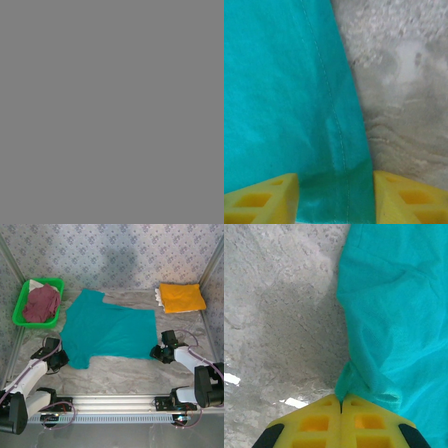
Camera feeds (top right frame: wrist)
approach-axis distance from fingertips to the teal cloth near column 252, row 92	2.9 centimetres
the teal cloth near column 252, row 92 L/R of the jaws	left
